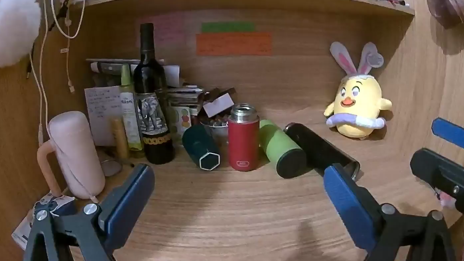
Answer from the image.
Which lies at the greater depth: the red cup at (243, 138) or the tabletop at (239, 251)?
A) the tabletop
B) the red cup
B
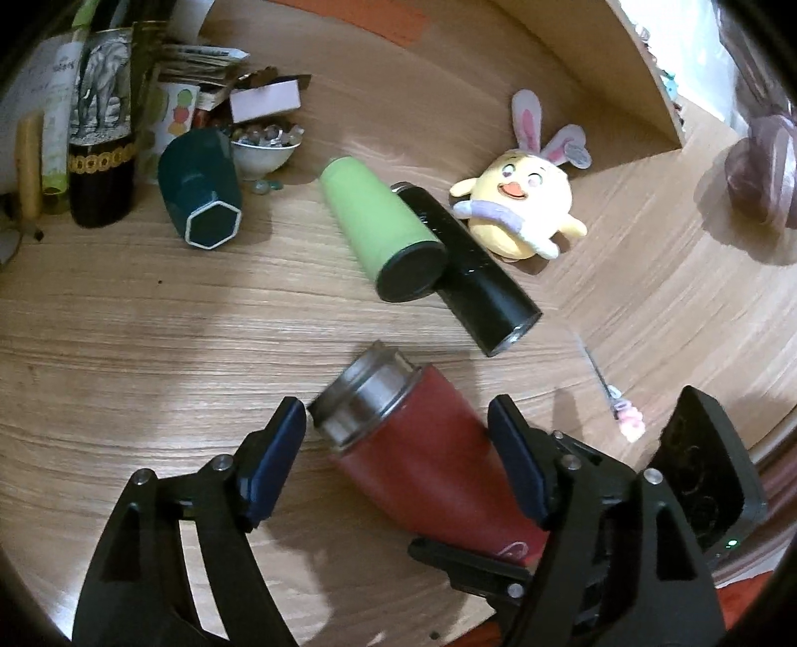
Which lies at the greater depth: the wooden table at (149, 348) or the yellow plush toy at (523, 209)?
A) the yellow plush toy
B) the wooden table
A
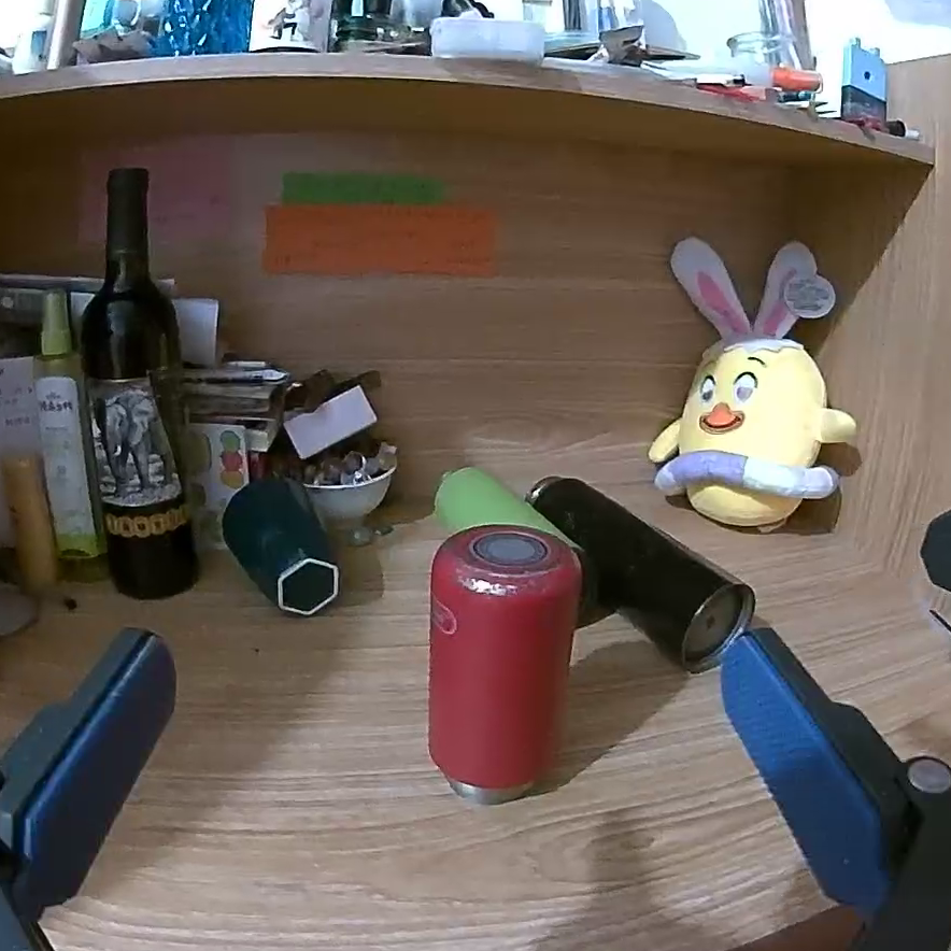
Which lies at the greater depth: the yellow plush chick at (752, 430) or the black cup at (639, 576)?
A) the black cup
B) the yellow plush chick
B
